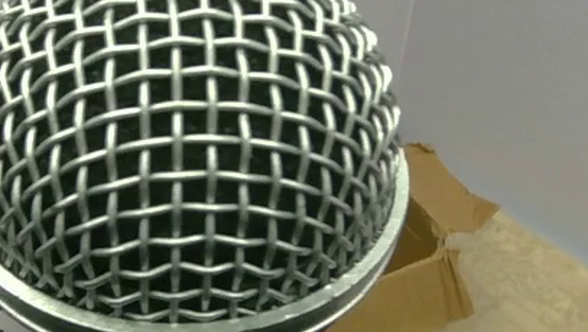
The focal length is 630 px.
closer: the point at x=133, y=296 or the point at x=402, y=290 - The point at x=133, y=296.
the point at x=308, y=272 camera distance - 7.0 centimetres.
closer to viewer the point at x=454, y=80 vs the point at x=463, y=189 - The point at x=463, y=189.
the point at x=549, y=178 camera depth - 71.1 centimetres.
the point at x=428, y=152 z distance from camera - 63.3 centimetres.
